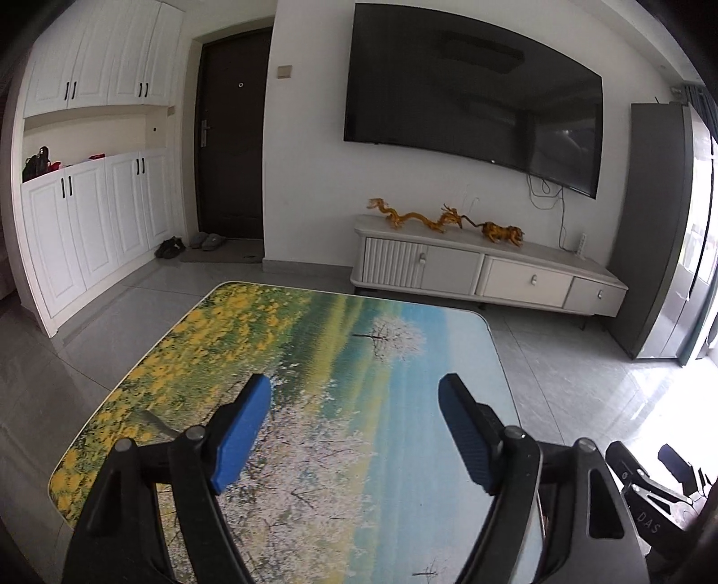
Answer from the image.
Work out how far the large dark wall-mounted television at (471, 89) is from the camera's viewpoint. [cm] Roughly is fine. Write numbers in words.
One hundred centimetres
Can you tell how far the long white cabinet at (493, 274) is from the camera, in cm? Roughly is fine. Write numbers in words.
One hundred twenty-six centimetres
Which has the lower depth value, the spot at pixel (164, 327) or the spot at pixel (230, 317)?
The spot at pixel (230, 317)
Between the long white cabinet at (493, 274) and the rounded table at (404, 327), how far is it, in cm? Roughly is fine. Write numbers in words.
One hundred one centimetres
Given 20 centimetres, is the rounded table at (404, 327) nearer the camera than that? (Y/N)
N
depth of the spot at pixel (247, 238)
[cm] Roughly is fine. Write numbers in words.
Two hundred twenty-six centimetres
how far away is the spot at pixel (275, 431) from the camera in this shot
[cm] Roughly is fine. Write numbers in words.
Twenty-nine centimetres
